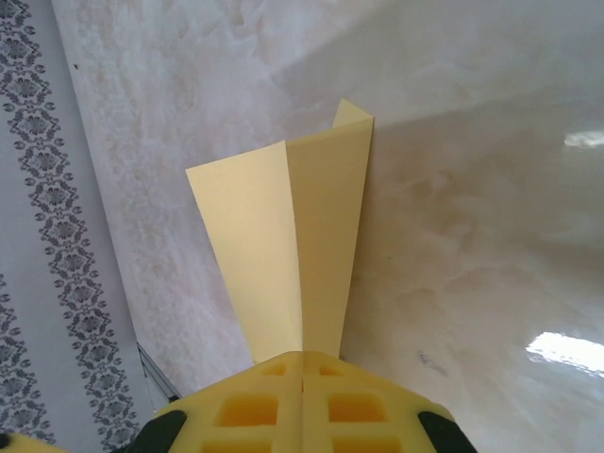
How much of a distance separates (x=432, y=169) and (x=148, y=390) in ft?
2.502

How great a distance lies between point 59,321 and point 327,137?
0.682m

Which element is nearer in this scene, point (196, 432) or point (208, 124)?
point (196, 432)

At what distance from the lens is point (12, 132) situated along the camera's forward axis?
569 millimetres

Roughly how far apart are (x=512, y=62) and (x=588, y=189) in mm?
38

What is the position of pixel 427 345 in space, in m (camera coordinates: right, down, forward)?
(0.049, 0.045, 0.144)

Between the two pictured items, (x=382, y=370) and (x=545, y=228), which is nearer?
(x=545, y=228)

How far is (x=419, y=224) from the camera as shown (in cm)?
13.4

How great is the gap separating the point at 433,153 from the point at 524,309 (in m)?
0.056

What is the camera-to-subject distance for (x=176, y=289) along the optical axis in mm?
399

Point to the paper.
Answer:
(293,245)

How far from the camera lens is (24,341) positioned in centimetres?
60.1

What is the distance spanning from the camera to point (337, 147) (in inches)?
5.10

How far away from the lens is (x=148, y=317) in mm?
554

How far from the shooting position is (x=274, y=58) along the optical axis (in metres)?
0.176

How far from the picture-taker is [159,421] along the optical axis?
0.061 metres

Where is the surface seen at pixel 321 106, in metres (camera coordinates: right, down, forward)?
(0.008, -0.054, 0.159)

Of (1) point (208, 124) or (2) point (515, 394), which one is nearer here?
(2) point (515, 394)
